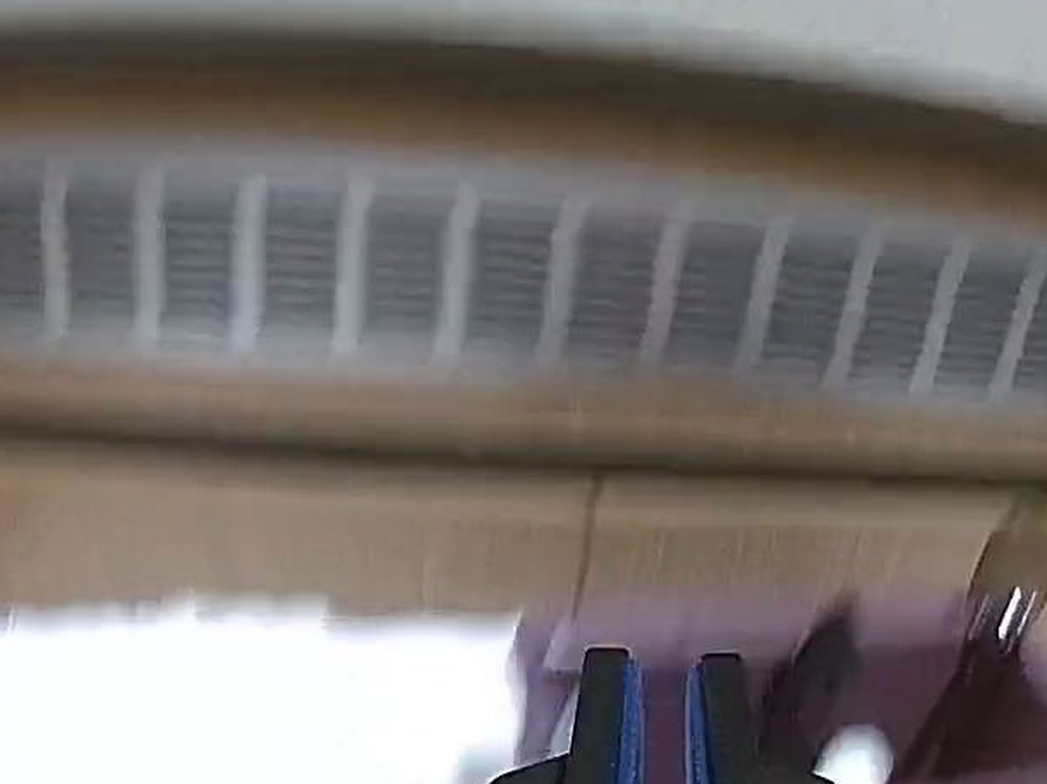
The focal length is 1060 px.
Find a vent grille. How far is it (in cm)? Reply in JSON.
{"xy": [93, 258], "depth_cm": 34.0}
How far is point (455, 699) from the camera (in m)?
0.424
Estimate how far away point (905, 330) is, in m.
0.409
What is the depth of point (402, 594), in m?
0.434
